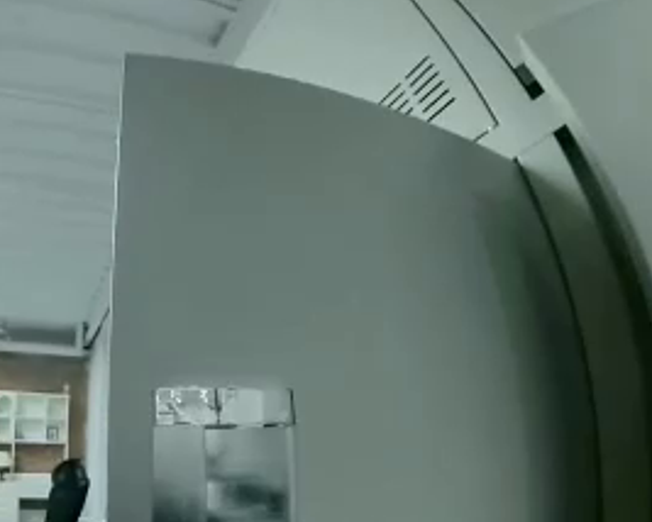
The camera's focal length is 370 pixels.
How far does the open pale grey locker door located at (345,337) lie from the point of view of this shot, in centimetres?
12.5cm
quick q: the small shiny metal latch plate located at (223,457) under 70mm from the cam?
No
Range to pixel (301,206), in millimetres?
138mm
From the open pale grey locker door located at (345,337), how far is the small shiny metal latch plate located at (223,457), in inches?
2.2in
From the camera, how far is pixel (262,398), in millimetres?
104mm
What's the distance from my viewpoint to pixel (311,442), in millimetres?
107mm
